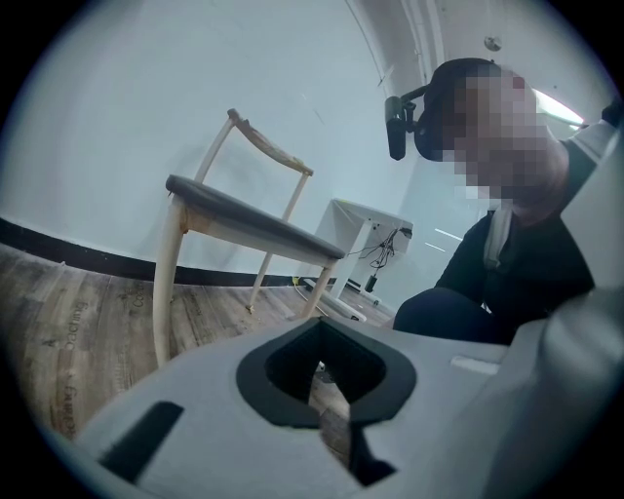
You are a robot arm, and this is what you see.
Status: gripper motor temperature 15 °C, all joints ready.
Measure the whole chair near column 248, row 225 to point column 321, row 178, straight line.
87.6 cm.

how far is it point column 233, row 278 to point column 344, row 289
140.6 cm.

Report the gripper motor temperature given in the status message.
15 °C

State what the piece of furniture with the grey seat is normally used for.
It is normally used for sitting on.

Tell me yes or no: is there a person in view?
Yes, on the right.

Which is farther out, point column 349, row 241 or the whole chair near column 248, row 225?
Point column 349, row 241.

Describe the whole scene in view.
A wooden chair with a grey seat stands on a wood-look floor near a pale wall with a dark baseboard. A person in dark clothing and a cap with a device attached is on the right, and a white piece of furniture with black cables is in the background. Part of a light-coloured gripper with a black-edged opening fills the foreground.

